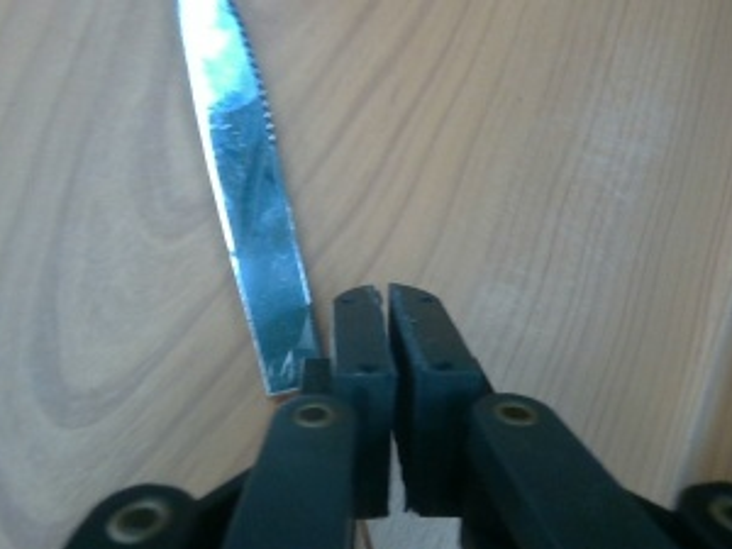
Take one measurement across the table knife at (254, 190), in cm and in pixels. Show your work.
Actual size ~ 1.6 cm
Edge pixels: (214, 201), (283, 184)
Size in pixels = sqrt((283 - 214)**2 + (201 - 184)**2) = 71 px
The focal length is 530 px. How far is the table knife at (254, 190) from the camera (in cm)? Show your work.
Distance from the camera = focal length * actual size / size in pixels = 530 * 1.6 / 71 = 11.9 cm
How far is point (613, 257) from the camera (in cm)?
13.2
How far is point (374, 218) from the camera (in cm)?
12.5
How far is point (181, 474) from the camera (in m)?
0.12
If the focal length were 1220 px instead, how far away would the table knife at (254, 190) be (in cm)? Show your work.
Distance from the camera = focal length * actual size / size in pixels = 1220 * 1.6 / 71 = 27.5 cm
